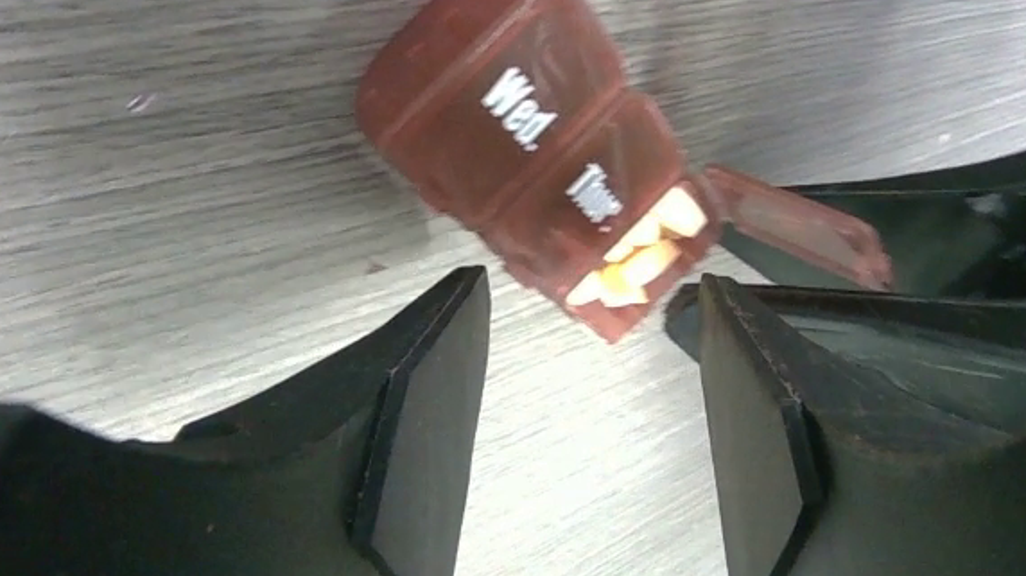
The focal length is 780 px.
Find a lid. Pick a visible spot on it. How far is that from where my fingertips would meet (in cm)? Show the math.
Where the fingertips would meet: pixel (587, 285), depth: about 14.9 cm
Lid: pixel (781, 219), depth: about 16.3 cm
Forward = object depth - fingertip depth = 16.3 - 14.9 = 1.4 cm
Right of the fingertips: about 4.0 cm
Down from the fingertips: about -1.2 cm
Total distance = sqrt(forward^2 + right^2 + down^2) = sqrt(1.4^2 + 4.0^2 + (-1.2)^2) = 4.4 cm
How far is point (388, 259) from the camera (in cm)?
15.2
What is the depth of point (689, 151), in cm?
19.2
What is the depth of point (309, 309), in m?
0.147
